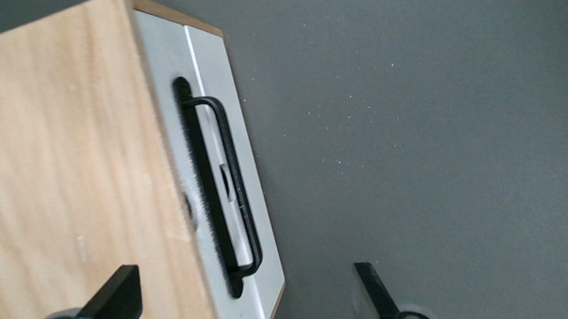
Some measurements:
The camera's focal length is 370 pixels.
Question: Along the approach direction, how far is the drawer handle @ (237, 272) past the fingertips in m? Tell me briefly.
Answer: 0.154 meters forward.

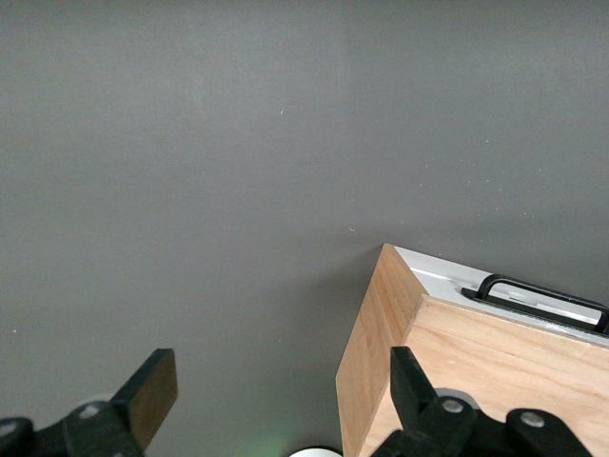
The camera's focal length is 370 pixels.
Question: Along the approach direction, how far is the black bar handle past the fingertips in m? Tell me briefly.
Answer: 0.269 meters forward.

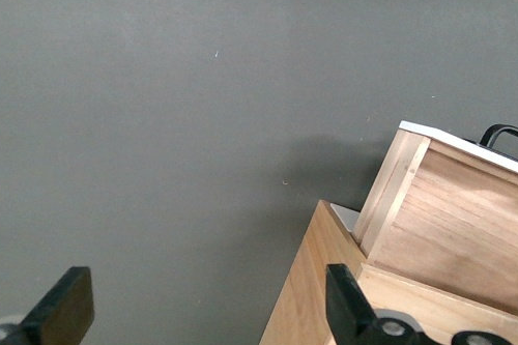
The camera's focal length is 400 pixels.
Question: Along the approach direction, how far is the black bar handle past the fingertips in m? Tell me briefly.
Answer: 0.255 meters forward.

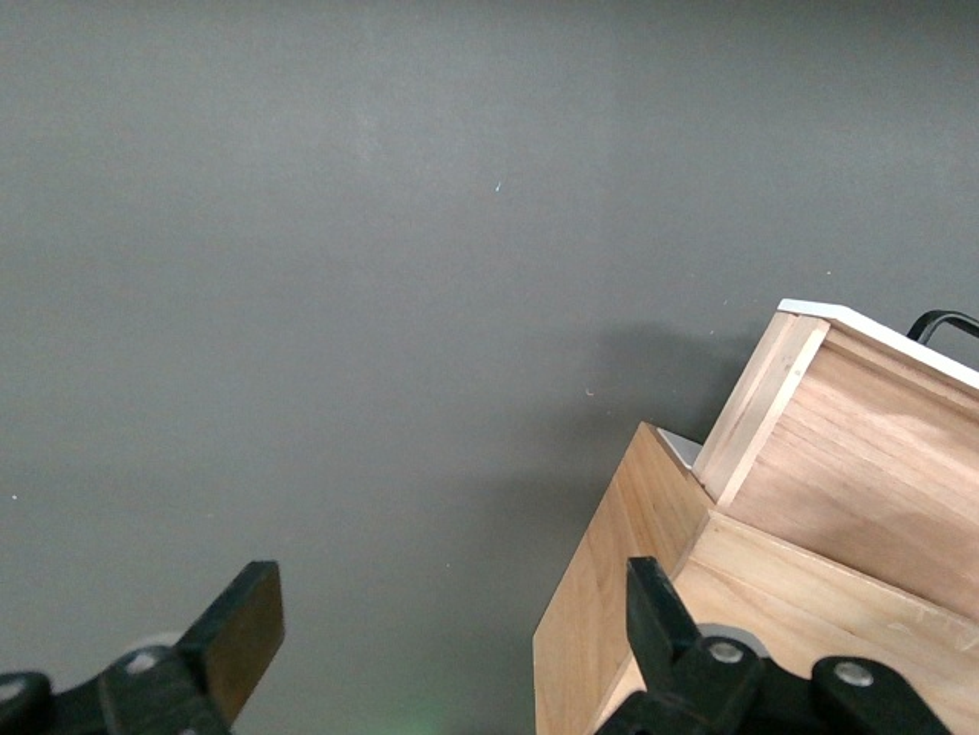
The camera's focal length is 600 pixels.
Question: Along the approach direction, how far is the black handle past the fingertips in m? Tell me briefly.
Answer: 0.231 meters forward.

